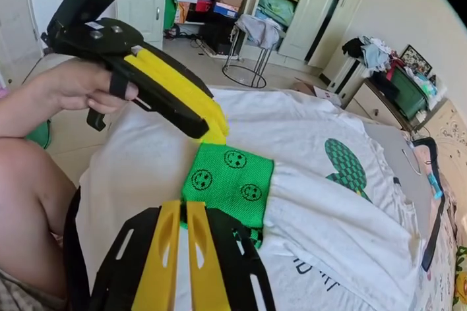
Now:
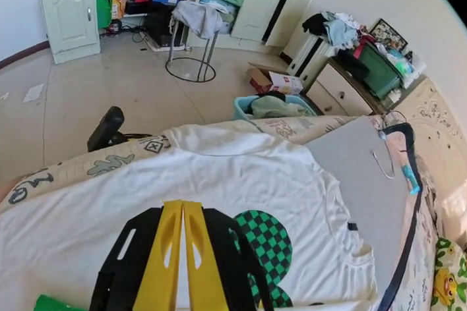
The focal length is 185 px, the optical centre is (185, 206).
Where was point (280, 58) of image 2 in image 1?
[320, 79]
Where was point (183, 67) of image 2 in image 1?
[237, 73]
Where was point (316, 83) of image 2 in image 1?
[353, 100]
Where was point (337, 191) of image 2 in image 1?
[382, 155]
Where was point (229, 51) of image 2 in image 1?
[275, 67]
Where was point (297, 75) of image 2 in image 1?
[336, 92]
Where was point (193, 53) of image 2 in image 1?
[245, 64]
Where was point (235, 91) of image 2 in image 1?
hidden
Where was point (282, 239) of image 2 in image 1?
[356, 164]
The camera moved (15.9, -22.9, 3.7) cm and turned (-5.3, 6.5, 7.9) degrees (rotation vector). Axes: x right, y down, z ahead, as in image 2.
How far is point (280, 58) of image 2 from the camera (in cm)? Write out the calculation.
Same point in image 1: (320, 79)
Lens distortion: too large to triangulate
Estimated depth ~ 174.0 cm
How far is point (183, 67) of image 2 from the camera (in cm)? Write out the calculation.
Same point in image 1: (237, 73)
Lens distortion: too large to triangulate
Estimated depth ~ 126.5 cm
